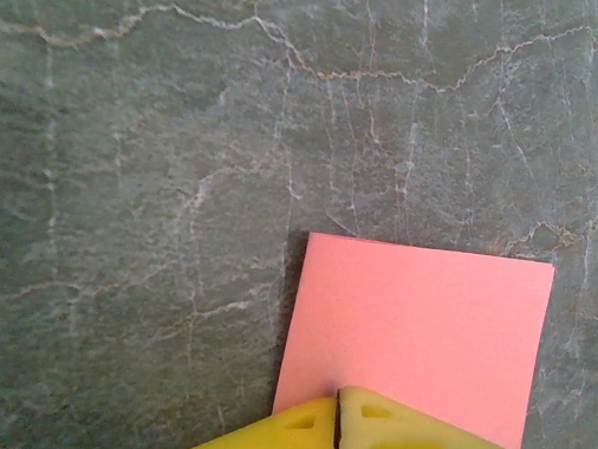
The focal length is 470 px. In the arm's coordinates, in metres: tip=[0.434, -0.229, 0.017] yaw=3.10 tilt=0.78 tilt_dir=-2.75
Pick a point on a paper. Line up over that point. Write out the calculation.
Paper: pixel (434, 329)
Spot straight below the gripper: (335, 409)
Offset right in the image ≈ 0.028 m
Offset up in the image ≈ 0.011 m
Image right, in the arm's axes = (cos(yaw), sin(yaw)) = (cos(3.10), sin(3.10)) = (-0.999, 0.042)
Image up, in the arm's axes = (-sin(yaw), cos(yaw)) = (-0.042, -0.999)
Move = offset right × image right + offset up × image up = 0.028 × (-0.999, 0.042) + 0.011 × (-0.042, -0.999) = (-0.028, -0.010) m
Goal = tip + move = (0.434, -0.229) + (-0.028, -0.010) = (0.406, -0.239) m
Length of the move = √((-0.028)² + (-0.010)²) = 0.030 m
Lined up before the move (within 0.02 m)? 0.030 ≥ 0.02, so no
